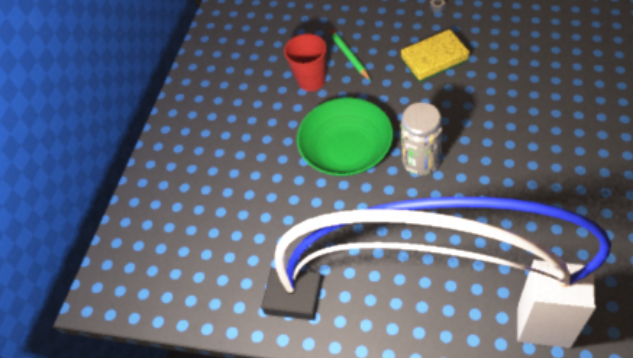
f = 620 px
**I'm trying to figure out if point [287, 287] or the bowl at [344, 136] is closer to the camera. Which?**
Point [287, 287]

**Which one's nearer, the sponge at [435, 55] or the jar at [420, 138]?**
The jar

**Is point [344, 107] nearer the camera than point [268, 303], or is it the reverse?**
Point [268, 303]

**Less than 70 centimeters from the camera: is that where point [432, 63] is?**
No

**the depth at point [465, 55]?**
107 centimeters

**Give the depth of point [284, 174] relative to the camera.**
101 centimeters

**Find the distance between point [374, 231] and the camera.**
93 centimeters

